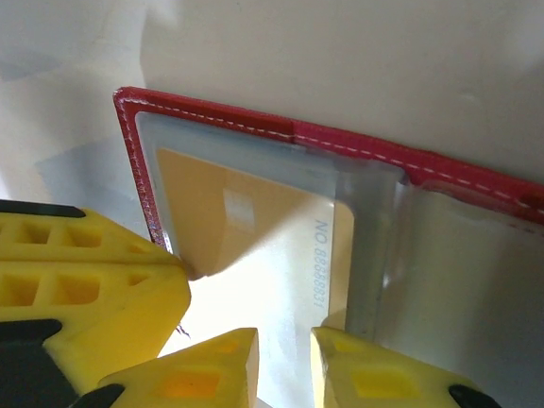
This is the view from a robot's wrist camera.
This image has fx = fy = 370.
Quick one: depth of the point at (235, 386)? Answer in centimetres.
6.3 cm
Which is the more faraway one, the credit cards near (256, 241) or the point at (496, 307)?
the credit cards near (256, 241)
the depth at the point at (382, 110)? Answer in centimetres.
6.3 cm
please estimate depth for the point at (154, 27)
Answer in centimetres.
9.0 cm
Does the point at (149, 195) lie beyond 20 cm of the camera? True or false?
false
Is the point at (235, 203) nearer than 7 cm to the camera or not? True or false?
false
